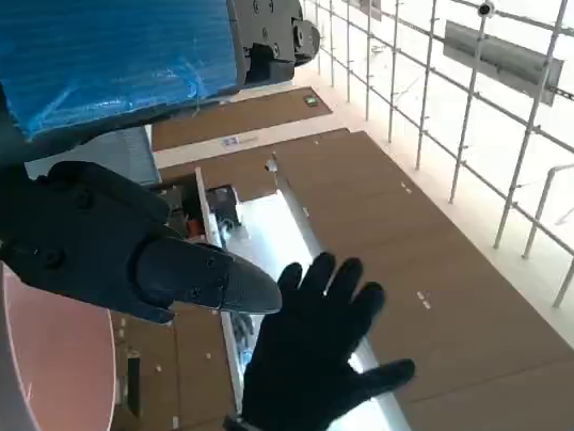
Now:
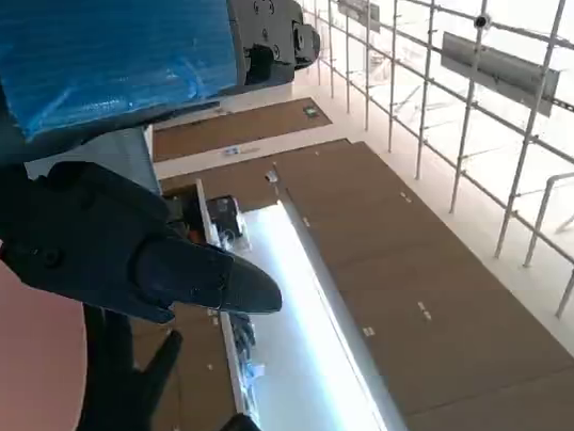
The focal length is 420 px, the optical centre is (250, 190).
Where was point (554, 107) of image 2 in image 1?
[557, 97]
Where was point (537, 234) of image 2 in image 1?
[537, 225]
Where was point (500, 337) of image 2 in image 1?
[499, 328]
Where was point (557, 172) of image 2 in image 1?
[558, 163]
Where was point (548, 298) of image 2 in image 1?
[547, 289]
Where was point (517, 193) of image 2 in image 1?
[518, 184]
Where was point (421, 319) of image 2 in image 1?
[420, 309]
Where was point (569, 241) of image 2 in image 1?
[569, 232]
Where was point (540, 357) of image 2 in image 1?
[538, 348]
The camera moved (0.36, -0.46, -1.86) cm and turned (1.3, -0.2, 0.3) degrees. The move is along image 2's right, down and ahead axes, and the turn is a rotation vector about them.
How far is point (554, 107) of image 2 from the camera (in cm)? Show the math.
Match in image 1: (557, 97)
Lens distortion: small
Corrected for the turn = (557, 97) rotated by (-1.3, 0.2, -0.3) degrees = (557, 105)
Shift in x = 557 − 554 = 3 px, too small to triangulate
Depth by eye ≈ 261.4 cm
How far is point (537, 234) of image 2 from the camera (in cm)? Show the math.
Match in image 1: (537, 225)
Lens distortion: small
Corrected for the turn = (537, 225) rotated by (-1.3, 0.2, -0.3) degrees = (540, 233)
Shift in x = 540 − 537 = 3 px, too small to triangulate
Depth by eye ≈ 279.3 cm
